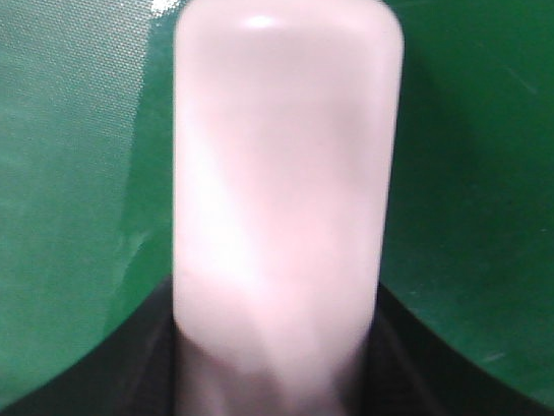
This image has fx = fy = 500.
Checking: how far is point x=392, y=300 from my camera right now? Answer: 110 millimetres
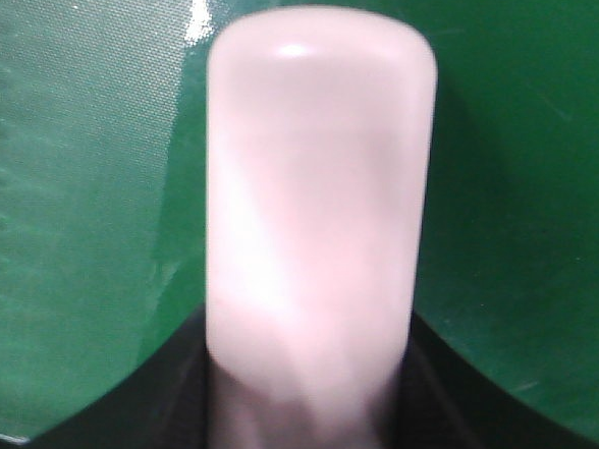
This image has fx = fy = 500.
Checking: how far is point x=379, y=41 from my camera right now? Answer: 83 millimetres
